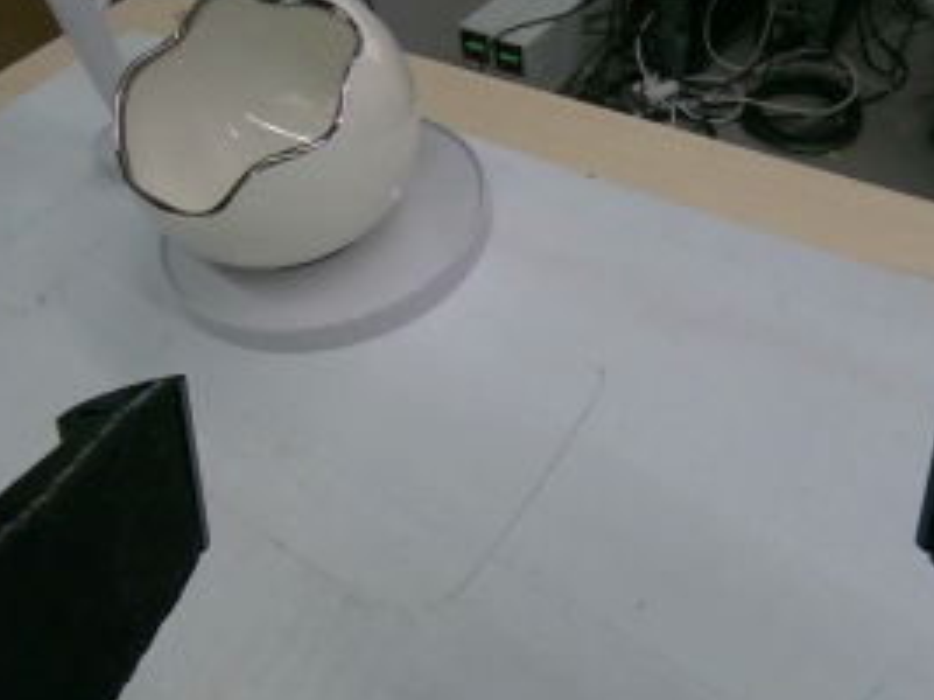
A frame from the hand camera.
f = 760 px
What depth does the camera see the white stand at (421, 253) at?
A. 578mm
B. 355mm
B
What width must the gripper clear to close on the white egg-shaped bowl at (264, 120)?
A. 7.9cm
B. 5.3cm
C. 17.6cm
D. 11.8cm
D
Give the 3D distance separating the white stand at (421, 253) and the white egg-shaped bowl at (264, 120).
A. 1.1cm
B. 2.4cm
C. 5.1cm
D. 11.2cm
D
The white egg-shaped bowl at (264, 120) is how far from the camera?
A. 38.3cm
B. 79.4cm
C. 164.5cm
A
